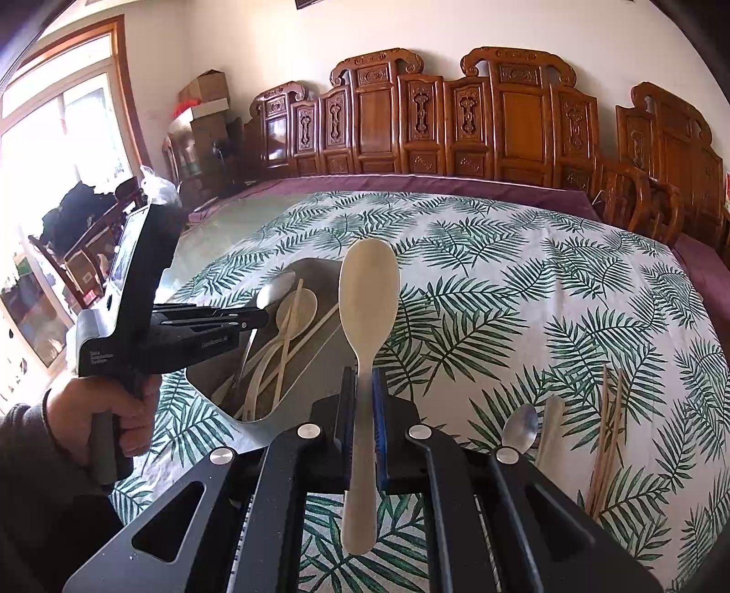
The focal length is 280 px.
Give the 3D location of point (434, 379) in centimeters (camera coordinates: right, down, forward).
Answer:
(6.4, 6.5, 24.5)

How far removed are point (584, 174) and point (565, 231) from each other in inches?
29.93

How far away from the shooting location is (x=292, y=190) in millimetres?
1269

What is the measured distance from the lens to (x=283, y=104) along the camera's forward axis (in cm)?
135.4

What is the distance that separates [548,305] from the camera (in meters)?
0.287

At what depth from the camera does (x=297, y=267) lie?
34.0 cm

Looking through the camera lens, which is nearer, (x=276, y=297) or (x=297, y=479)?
(x=297, y=479)

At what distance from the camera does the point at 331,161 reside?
138.8 centimetres

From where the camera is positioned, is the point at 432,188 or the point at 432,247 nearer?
the point at 432,247

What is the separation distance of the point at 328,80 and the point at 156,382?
5.509ft

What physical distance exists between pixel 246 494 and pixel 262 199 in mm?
932

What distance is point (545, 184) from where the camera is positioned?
905 millimetres

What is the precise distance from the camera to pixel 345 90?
1148mm

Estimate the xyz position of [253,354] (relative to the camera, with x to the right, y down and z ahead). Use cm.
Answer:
(-12.2, 5.1, 29.2)

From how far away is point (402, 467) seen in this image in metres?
0.069

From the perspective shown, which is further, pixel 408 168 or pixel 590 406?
pixel 408 168

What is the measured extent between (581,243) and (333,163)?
133.5cm

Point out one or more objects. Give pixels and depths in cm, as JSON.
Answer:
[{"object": "pale wooden rice paddle", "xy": [368, 297], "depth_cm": 14.3}, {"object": "tray", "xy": [319, 360], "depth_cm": 22.0}, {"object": "pale wooden spoon", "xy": [550, 424], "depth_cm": 18.3}, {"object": "wooden utensils", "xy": [287, 337], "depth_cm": 28.5}, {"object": "metal spoon", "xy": [520, 429], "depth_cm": 18.7}]
